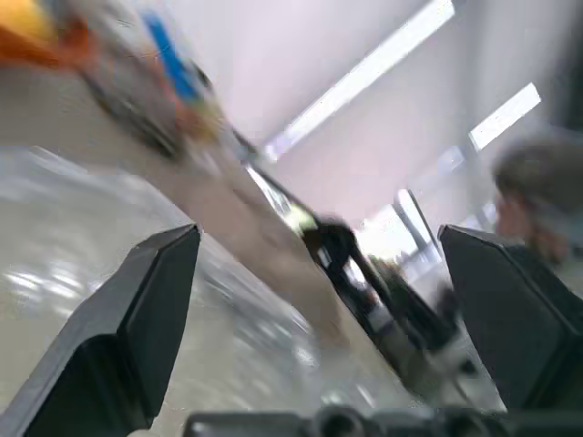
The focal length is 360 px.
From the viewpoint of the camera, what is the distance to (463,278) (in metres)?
0.10

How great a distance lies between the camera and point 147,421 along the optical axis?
7.2cm

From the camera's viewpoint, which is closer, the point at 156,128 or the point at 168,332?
the point at 168,332

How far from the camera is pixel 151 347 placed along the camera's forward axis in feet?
0.23

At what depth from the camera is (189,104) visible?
44.4cm

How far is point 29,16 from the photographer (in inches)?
8.14

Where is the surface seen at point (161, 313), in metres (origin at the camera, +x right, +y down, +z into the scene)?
(-0.028, 0.020, 0.076)

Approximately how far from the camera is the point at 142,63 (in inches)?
16.54

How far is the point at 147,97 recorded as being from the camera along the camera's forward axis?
0.40m

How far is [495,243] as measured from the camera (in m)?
0.08

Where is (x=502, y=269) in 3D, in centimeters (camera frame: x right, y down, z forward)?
(4.7, 1.1, 7.9)

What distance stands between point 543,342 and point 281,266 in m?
0.45

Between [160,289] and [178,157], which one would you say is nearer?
[160,289]

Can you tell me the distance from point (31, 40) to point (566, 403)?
0.933 ft

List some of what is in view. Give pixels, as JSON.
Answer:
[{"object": "bag", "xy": [92, 265]}]

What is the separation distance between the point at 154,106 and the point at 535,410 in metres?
0.42

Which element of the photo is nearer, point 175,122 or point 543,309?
point 543,309
